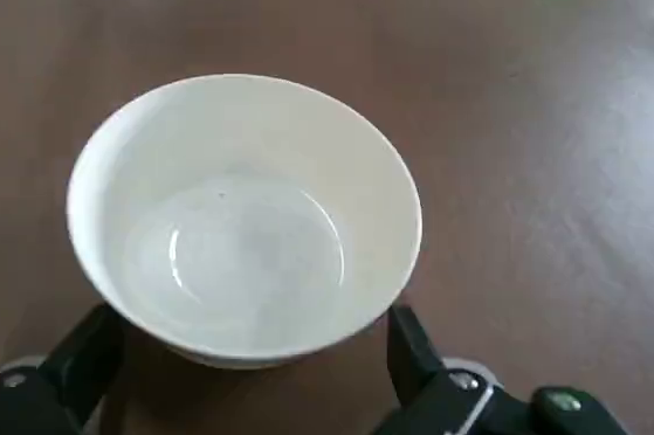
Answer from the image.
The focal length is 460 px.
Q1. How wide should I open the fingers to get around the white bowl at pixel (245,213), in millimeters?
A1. 114

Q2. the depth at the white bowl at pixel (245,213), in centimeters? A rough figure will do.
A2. 20

